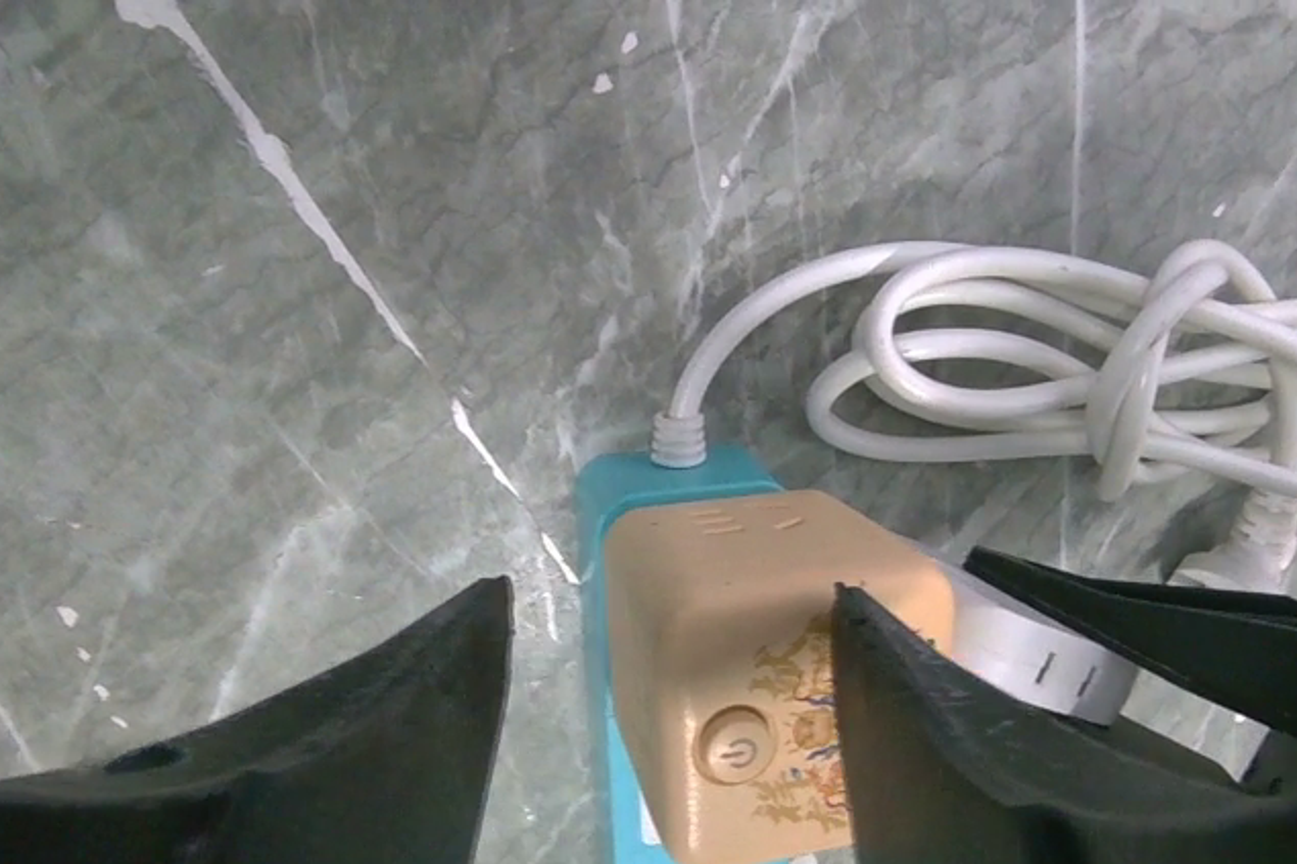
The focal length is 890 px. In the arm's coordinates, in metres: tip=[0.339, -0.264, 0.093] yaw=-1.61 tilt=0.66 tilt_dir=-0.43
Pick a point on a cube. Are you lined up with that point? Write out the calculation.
Cube: pixel (769, 654)
Spot straight below the gripper: (664, 592)
Gap right in the image ≈ 0.015 m
Gap up in the image ≈ -0.009 m
Image right, in the arm's axes = (cos(yaw), sin(yaw)) = (cos(-1.61), sin(-1.61)) = (-0.039, -0.999)
Image up, in the arm's axes = (-sin(yaw), cos(yaw)) = (0.999, -0.039)
Move = gap right × image right + gap up × image up = 0.015 × (-0.039, -0.999) + (-0.009) × (0.999, -0.039) = (-0.010, -0.015) m
Target = tip + move = (0.339, -0.264) + (-0.010, -0.015) = (0.329, -0.279) m
Length of the move = √((-0.010)² + (-0.015)²) = 0.018 m
Lined up (within 0.02 m)? 0.018 < 0.02, so yes
